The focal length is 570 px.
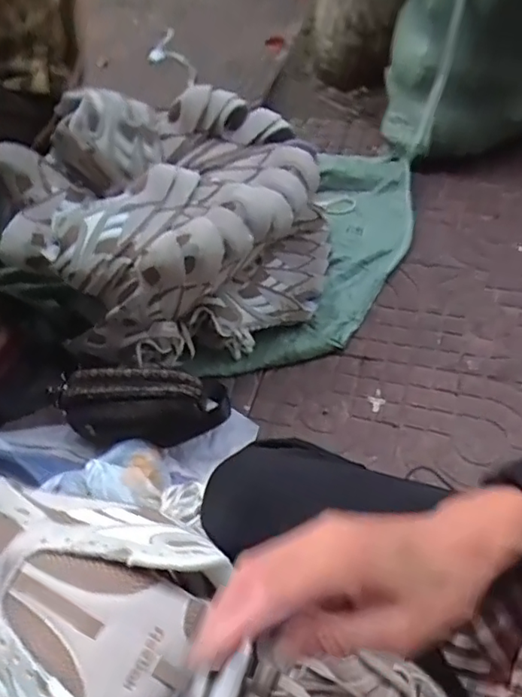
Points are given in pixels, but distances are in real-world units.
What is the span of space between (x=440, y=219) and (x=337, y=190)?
0.774ft

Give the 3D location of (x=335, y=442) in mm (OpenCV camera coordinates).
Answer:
(123, 155, 946)

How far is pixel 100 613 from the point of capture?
14.07 inches

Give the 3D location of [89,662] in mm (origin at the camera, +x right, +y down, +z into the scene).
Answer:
(-105, 193, 346)

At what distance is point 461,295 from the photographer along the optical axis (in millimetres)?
1060

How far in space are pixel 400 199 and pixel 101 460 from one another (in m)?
0.78

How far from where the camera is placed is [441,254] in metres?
1.10

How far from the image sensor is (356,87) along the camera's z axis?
5.058ft

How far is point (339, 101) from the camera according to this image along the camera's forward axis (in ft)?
4.91

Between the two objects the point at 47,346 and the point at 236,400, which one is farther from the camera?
the point at 47,346

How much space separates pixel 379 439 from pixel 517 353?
0.28 meters

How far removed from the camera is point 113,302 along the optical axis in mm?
900

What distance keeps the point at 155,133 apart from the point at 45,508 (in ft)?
2.38

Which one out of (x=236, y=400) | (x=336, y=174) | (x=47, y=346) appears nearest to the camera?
(x=236, y=400)

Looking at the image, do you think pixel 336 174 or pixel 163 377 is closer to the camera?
pixel 163 377

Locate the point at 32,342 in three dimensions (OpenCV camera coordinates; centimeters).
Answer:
(-43.6, -1.2, 108.7)

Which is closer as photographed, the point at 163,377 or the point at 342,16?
the point at 163,377

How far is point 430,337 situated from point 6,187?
0.75 m

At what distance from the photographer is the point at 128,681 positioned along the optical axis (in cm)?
34.6

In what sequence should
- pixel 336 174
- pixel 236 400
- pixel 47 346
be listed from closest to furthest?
pixel 236 400, pixel 47 346, pixel 336 174

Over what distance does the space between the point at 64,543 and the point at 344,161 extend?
41.32 inches

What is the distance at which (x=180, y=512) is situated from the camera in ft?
2.55

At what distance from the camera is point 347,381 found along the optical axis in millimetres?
991
